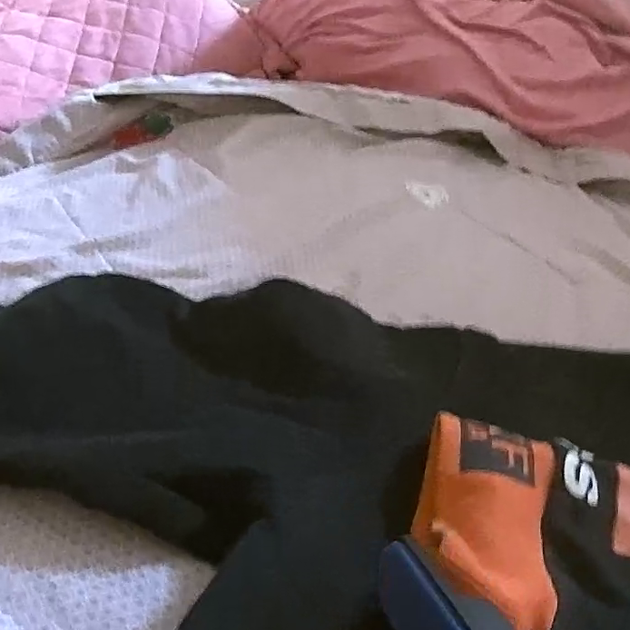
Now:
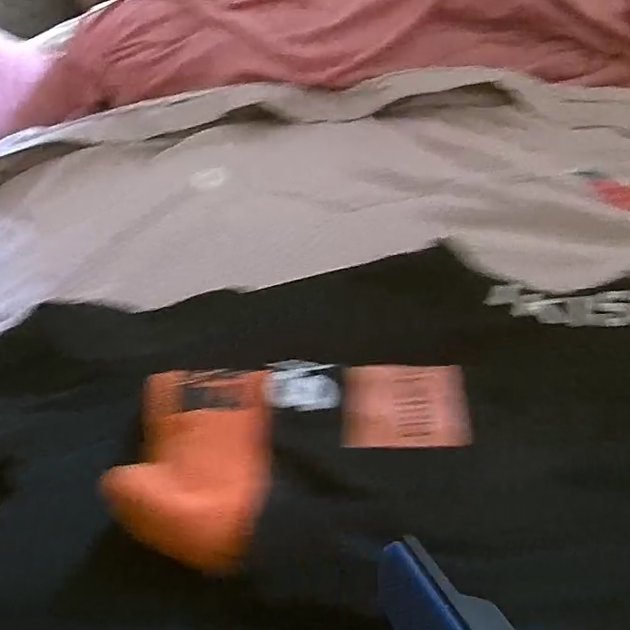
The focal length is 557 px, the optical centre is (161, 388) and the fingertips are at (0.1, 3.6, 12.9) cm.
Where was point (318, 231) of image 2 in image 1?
[545, 294]
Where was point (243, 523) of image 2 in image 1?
[546, 615]
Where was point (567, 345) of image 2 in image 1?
out of view
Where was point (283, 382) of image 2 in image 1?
[572, 467]
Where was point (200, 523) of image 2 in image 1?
[512, 609]
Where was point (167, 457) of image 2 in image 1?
[461, 522]
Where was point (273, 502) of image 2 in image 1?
[562, 597]
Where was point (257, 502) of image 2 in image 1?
[553, 594]
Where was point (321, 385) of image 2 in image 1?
[588, 476]
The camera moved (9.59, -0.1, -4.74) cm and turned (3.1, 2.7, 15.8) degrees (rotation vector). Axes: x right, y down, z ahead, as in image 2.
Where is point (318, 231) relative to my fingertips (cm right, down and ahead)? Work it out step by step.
In image 1: (545, 294)
Lens distortion: too large to triangulate
Estimated depth ≈ 32.9 cm
Right of the camera ≈ 9.8 cm
Down from the camera ≈ -9.9 cm
Offset = (right, down, depth) − fingertips = (9.8, -9.9, 32.9) − (0.1, 3.6, 12.9) = (9.7, -13.5, 20.0) cm
Between the fingers? no
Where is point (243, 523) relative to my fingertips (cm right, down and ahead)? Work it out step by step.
In image 1: (546, 615)
Lens distortion: too large to triangulate
Estimated depth ≈ 17.4 cm
Right of the camera ≈ 2.7 cm
Down from the camera ≈ 4.3 cm
Offset = (right, down, depth) − fingertips = (2.7, 4.3, 17.4) − (0.1, 3.6, 12.9) = (2.6, 0.7, 4.5) cm
Between the fingers? no
